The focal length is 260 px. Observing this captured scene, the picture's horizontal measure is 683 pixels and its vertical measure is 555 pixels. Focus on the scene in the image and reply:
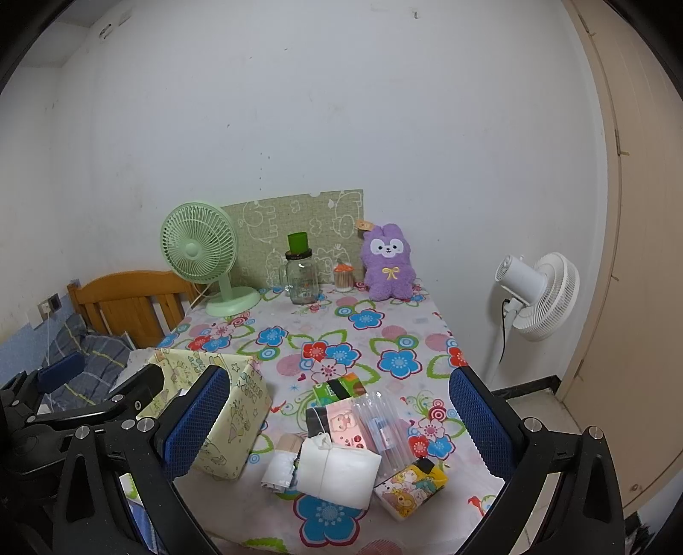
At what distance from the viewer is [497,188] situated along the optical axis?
0.688m

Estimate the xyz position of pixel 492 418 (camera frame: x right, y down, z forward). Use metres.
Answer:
(0.053, 0.044, 0.072)

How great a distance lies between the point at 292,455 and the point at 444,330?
0.400 meters

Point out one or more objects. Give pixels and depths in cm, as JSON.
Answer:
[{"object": "folded white cloth", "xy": [337, 469], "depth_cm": 23.8}]

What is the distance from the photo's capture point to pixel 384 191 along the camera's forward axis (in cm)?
71.6

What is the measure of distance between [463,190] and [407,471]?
755 mm

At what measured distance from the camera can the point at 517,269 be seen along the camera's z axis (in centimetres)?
62.0

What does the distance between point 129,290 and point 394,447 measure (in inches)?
43.27

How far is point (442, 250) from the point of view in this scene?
0.781 meters

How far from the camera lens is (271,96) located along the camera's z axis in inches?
23.50

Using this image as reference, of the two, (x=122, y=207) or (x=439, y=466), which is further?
(x=122, y=207)

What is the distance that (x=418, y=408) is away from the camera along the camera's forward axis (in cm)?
35.1

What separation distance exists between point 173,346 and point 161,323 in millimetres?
486

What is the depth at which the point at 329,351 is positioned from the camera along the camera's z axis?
50.8cm

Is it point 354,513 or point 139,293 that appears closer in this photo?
point 354,513

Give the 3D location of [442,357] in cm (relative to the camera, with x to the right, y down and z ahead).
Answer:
(19.2, 12.0, 45.2)

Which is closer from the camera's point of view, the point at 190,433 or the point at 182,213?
the point at 190,433

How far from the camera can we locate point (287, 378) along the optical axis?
1.456ft
